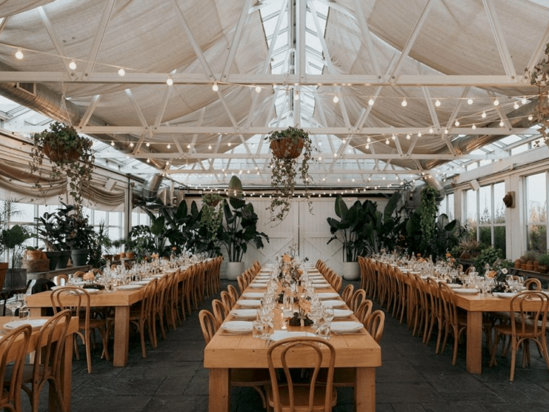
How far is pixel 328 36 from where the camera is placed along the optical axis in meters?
9.02

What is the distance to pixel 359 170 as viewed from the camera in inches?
527

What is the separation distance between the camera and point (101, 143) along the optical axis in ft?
38.2

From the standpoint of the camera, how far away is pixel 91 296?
223 inches

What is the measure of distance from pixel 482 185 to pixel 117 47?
998 cm

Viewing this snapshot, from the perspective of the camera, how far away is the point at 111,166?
43.8 ft

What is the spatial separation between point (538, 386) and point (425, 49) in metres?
4.28

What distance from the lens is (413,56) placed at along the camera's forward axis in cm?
681

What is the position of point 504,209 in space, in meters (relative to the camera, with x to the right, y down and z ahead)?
(5.46, 0.09, 11.34)

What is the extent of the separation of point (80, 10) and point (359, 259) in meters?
10.00

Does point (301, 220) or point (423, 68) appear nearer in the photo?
point (423, 68)

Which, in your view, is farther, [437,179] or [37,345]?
[437,179]

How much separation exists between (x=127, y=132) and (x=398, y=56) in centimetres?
486

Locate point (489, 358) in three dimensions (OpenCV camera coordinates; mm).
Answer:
(2632, 1867, 5854)

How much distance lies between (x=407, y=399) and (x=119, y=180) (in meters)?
10.8

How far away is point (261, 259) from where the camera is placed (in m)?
16.9

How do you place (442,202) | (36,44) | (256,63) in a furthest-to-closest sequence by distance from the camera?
1. (442,202)
2. (256,63)
3. (36,44)

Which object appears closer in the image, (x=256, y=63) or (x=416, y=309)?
(x=416, y=309)

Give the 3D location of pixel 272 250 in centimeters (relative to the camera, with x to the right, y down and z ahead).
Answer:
(-6, 154, 1690)

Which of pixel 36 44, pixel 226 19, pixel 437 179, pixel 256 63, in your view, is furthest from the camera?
pixel 437 179

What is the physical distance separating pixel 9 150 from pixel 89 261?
2733 mm

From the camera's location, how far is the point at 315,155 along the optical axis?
36.9ft

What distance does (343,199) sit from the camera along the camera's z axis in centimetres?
1710
